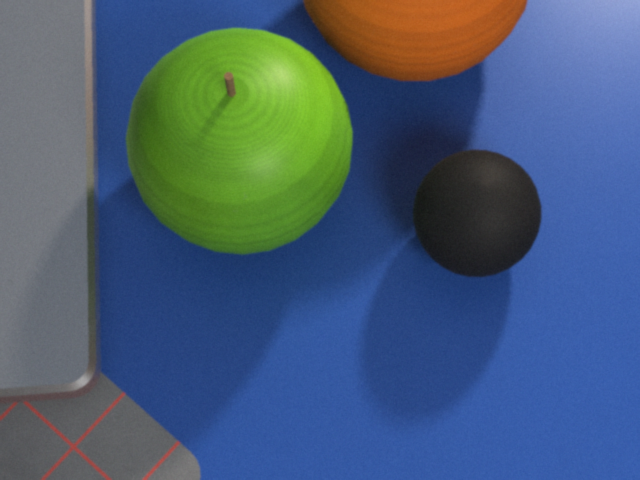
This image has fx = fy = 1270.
- Judging by the image, how wide do you think the ball is?
- 3.9 cm
- How far into the scene is the ball, counting from the camera?
- 37.8 cm
